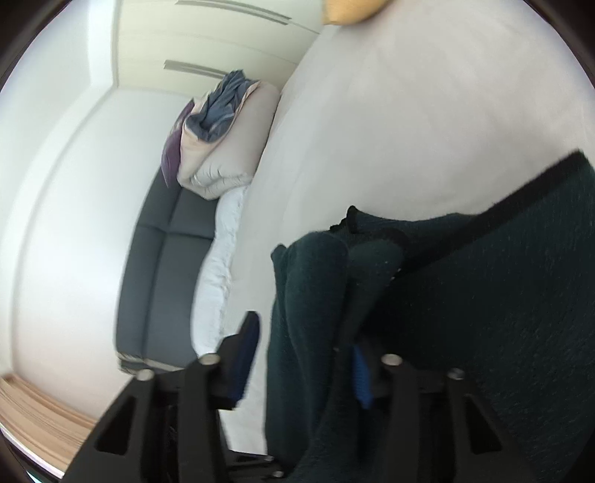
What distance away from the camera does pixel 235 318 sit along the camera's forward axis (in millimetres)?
737

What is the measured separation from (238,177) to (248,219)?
1.212ft

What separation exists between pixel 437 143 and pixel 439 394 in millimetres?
180

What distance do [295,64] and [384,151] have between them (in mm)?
2262

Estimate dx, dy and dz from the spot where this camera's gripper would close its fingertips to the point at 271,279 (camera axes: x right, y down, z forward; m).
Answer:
(-0.059, 0.010, 0.343)

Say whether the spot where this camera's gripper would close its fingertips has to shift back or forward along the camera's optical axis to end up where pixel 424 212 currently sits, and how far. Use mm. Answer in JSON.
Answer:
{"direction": "forward", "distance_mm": 26}

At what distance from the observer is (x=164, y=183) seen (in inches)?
57.42

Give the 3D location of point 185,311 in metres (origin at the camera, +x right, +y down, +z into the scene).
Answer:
(-0.713, 0.338, 1.292)

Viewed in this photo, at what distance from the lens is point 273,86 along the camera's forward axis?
3.754ft

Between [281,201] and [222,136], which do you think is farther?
[222,136]

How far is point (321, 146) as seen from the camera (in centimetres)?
38.0

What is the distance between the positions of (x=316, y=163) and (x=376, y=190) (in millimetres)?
197

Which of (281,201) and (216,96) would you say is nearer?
(281,201)

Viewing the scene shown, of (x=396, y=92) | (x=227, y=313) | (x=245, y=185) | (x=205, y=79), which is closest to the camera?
(x=396, y=92)

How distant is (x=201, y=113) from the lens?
3.024 ft

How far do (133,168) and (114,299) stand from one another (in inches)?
44.83

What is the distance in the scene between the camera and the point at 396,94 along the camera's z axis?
20.3 cm

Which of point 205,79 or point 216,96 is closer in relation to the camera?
point 216,96

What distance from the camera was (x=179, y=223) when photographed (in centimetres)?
144.9

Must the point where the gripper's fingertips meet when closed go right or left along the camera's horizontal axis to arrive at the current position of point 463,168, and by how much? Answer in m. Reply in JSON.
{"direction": "right", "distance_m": 0.115}

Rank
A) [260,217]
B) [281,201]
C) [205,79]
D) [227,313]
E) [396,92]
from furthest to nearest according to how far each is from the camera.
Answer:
[205,79] → [227,313] → [260,217] → [281,201] → [396,92]

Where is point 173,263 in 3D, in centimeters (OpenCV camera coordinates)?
(-83.0, 4.3, 136.1)

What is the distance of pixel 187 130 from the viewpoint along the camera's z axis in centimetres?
90.3

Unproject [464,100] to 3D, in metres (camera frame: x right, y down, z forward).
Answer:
(0.135, -0.128, 0.119)

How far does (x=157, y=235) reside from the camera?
4.525 ft

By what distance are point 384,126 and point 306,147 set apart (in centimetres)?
25.8

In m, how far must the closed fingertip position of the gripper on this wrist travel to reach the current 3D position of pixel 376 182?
0.17
